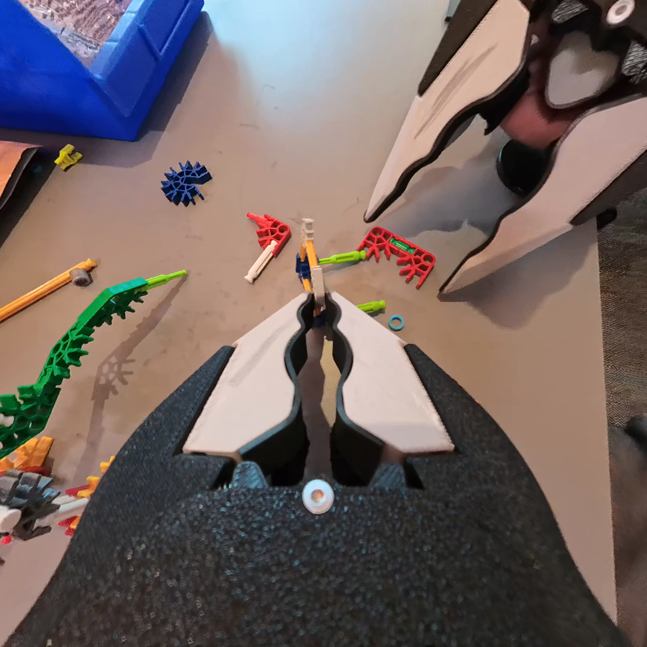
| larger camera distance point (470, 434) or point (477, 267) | point (477, 267) |
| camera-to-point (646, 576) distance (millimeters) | 188 |
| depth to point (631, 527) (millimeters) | 192 |
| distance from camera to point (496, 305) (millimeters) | 168 |
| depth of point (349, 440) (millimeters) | 72 |
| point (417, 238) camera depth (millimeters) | 186 |
